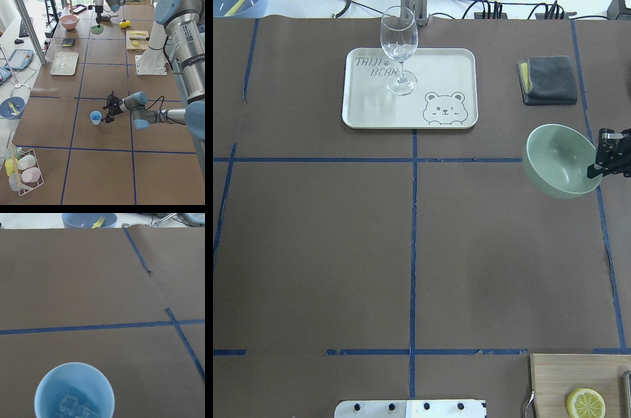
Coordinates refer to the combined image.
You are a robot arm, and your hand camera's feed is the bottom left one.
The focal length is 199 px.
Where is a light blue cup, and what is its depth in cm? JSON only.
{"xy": [74, 391], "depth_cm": 24.1}
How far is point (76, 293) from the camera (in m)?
0.420
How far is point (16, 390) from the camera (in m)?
0.280
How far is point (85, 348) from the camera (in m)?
0.330
